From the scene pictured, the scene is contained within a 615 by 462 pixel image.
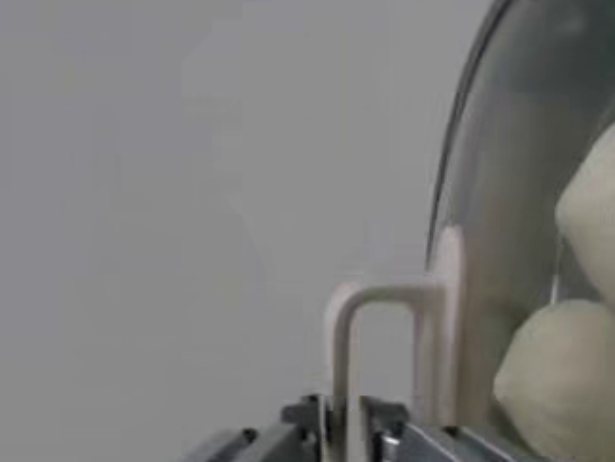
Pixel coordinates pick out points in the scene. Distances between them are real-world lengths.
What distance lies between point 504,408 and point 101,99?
1.390ft

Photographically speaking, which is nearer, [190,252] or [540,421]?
[540,421]

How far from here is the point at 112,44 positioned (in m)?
0.549

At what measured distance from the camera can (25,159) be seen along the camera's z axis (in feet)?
1.759

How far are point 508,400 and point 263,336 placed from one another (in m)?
0.293

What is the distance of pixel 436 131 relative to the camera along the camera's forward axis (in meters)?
0.559

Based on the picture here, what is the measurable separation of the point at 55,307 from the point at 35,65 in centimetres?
20.9

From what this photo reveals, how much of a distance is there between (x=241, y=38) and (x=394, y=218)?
0.208m

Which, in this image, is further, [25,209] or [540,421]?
[25,209]

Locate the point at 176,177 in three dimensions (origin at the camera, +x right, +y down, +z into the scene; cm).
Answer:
(-11.4, -4.6, 54.7)

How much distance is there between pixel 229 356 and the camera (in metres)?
0.541

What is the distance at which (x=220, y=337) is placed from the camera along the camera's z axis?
1.776 feet

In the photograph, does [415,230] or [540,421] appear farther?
[415,230]

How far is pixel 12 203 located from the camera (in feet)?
1.750

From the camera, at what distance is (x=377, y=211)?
0.553 m

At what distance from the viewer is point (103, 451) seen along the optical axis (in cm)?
53.1

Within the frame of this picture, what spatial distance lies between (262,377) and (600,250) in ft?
1.245

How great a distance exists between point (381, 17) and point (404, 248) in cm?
20.6

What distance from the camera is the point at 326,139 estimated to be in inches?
21.86

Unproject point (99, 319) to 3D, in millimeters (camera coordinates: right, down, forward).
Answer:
(-181, 77, 536)

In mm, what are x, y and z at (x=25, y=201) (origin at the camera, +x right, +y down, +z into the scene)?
(-242, -25, 534)
